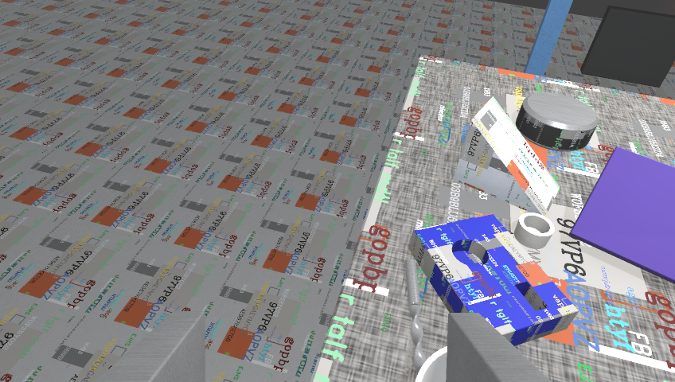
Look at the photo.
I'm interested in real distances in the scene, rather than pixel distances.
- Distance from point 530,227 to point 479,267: 3.9 inches
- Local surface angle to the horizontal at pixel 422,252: 90°
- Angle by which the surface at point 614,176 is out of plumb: 42°
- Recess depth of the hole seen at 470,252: 0.5 inches
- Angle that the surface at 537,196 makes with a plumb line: 53°
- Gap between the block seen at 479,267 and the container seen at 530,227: 0.8 inches
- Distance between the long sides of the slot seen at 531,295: 0.4 inches
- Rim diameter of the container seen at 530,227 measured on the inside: 0.9 inches
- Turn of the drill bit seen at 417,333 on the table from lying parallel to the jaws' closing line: 87°
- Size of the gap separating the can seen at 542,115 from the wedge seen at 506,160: 2.4 inches
